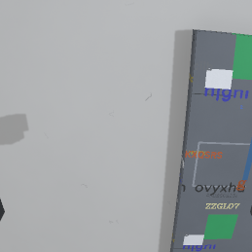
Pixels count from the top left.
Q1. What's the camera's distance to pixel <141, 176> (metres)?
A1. ~0.224 metres.

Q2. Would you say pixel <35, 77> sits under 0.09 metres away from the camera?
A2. No.

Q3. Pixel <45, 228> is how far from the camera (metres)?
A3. ~0.257 metres.

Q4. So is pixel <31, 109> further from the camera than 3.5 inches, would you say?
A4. Yes.

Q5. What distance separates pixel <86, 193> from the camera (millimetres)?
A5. ~236 millimetres.

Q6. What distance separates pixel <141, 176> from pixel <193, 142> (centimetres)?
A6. ~5.2 centimetres.

